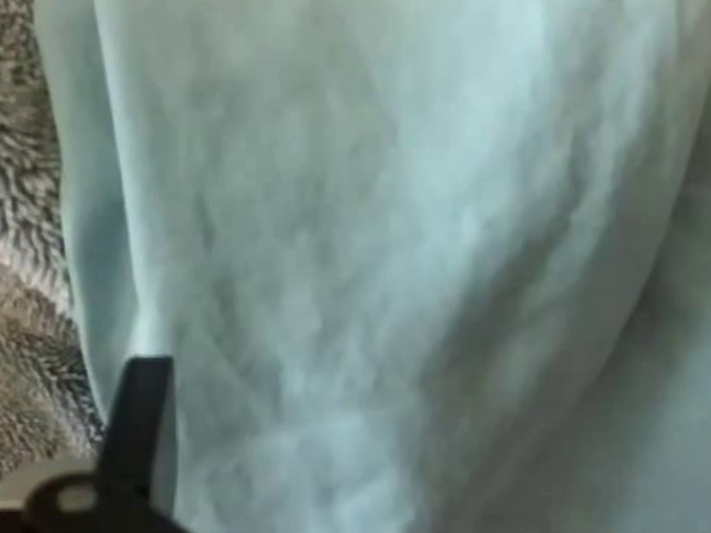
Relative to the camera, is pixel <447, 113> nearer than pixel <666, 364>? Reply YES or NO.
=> YES
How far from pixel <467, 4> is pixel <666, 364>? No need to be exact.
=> Best guess: 10 centimetres.
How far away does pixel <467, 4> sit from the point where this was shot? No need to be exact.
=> 18 centimetres from the camera.
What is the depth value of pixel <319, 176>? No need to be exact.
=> It's about 18 centimetres away.
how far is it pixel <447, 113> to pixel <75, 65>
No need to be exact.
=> Roughly 6 centimetres.
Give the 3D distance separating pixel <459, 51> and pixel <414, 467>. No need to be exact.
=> Approximately 8 centimetres.
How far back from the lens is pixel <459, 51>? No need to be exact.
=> Approximately 18 centimetres.
